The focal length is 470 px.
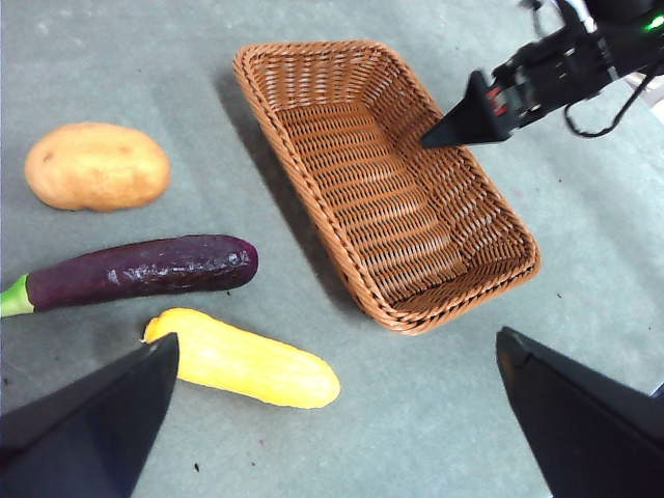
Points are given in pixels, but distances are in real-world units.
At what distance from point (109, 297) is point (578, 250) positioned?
0.503 m

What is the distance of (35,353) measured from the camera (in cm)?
29.8

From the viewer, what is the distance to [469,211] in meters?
0.464

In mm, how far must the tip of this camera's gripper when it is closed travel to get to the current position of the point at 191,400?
222

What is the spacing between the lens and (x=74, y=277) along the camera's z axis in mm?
302

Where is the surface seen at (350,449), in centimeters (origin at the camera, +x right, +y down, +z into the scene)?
(0.7, 14.4, 34.0)

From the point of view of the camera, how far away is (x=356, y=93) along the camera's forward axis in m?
0.531

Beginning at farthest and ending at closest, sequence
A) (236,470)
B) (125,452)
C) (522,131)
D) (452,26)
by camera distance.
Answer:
(452,26)
(522,131)
(236,470)
(125,452)

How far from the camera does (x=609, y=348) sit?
0.498 metres

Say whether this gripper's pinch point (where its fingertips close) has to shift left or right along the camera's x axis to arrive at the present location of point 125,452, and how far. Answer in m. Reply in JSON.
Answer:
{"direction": "left", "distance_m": 0.046}

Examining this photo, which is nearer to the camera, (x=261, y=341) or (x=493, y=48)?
(x=261, y=341)

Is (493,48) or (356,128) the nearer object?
(356,128)

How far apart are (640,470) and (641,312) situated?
556 mm

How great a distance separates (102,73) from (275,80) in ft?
0.512

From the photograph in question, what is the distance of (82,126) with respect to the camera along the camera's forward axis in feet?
1.107

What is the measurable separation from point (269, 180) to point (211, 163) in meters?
0.054

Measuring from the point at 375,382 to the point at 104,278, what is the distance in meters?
0.212

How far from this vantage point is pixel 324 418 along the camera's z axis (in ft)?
1.131

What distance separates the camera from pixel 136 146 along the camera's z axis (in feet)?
1.122

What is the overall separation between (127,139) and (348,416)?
0.259 m

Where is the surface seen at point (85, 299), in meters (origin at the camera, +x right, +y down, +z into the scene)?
(-0.165, 0.032, 0.307)

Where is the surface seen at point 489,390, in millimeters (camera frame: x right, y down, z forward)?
(130, 123, 413)

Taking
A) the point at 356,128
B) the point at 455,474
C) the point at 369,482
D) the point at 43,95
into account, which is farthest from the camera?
the point at 356,128

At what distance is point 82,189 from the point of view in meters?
0.327

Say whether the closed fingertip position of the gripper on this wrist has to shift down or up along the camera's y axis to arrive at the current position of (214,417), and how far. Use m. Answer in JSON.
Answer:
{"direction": "down", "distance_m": 0.086}

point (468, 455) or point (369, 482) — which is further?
point (468, 455)

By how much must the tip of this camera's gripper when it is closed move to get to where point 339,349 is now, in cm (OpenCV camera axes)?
(0.0, 5.3, 24.6)
